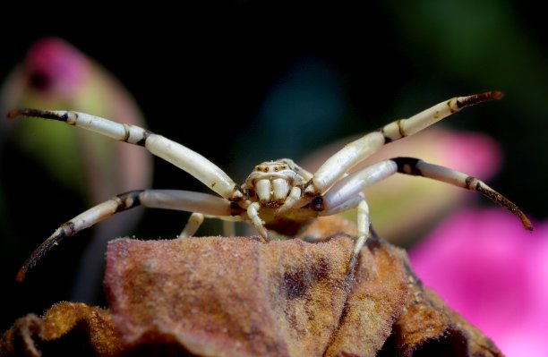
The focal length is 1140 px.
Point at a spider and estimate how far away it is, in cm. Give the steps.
Position in the image: (269, 181)
Edge pixels: (8, 116), (506, 199)
Apparent span = √((506 - 8)² + (199 - 116)²) = 505 px
True span ≈ 2.5 cm
Distance from the camera = focal length × true span / apparent span = 1140 × 2.5 / 505 = 5.6 cm
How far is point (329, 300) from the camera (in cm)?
5.0
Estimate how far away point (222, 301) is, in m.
0.045
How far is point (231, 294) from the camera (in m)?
0.045
